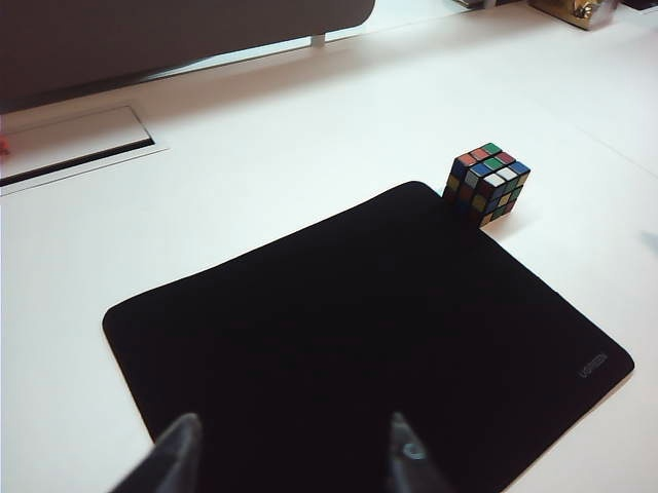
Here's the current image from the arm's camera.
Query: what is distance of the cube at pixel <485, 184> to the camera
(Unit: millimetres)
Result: 473 millimetres.
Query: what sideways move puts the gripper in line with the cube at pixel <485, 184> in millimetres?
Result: 155 millimetres to the right.
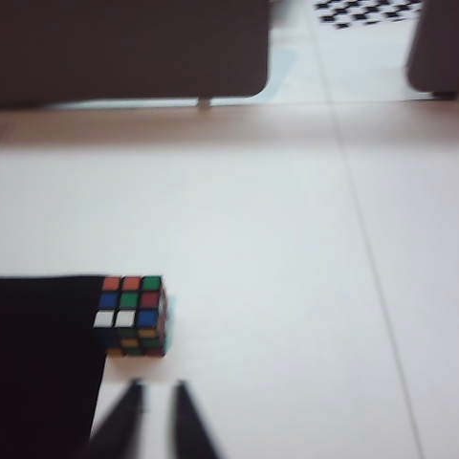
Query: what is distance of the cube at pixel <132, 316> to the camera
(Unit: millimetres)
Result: 389 millimetres.
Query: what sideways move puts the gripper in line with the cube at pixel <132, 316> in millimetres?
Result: 59 millimetres to the left.
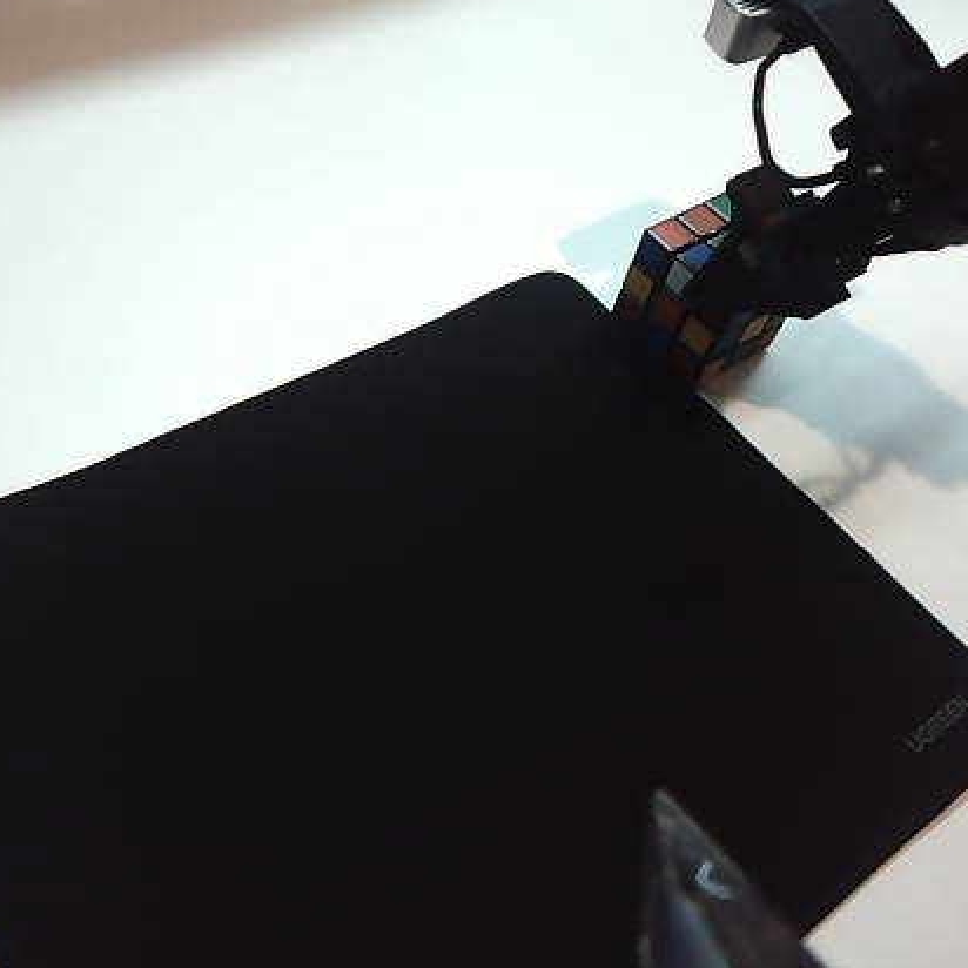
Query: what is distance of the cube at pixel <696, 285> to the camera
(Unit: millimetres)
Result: 478 millimetres.
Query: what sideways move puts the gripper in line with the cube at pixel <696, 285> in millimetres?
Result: 153 millimetres to the right.
